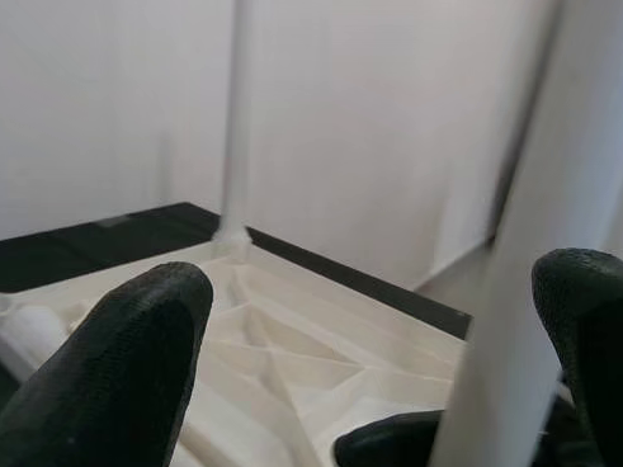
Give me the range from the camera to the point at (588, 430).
about 81mm
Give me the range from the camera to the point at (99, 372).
about 67mm
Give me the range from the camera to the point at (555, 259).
about 94mm
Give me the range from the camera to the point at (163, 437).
about 78mm
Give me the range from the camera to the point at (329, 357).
about 524mm
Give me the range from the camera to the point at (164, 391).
about 78mm
